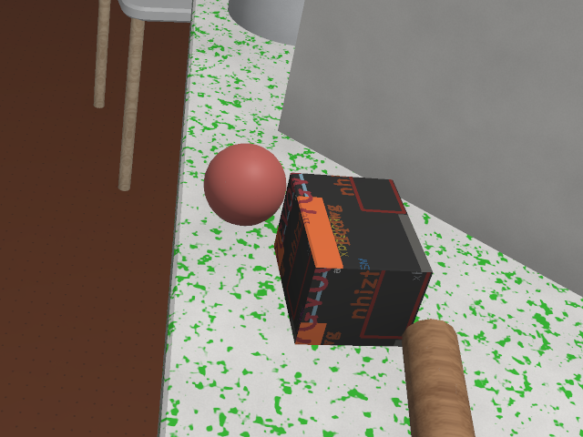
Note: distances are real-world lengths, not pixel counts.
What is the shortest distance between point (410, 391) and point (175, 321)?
0.353ft

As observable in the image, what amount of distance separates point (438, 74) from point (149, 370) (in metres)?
1.174

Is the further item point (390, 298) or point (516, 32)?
point (516, 32)

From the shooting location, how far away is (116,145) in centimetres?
207.1

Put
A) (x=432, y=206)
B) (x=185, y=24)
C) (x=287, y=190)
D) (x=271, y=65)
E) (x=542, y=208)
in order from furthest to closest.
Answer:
(x=185, y=24) → (x=271, y=65) → (x=432, y=206) → (x=542, y=208) → (x=287, y=190)

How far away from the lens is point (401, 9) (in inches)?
17.04

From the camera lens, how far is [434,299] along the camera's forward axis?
413mm

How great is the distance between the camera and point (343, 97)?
0.477 m

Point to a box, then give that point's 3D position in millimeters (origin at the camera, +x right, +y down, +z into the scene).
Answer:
(349, 261), at (24, 18, 347)

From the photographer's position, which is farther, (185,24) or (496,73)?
(185,24)

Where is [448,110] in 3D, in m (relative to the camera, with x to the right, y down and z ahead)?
(0.085, -0.058, 0.440)

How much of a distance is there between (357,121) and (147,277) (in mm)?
1282

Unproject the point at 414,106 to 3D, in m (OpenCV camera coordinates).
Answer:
(0.068, -0.062, 0.452)

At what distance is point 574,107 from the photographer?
39.9 centimetres

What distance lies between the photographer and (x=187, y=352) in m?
0.352

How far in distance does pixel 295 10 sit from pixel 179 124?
163.6cm

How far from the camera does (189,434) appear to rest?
0.318 metres

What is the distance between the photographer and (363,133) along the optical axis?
1.571ft
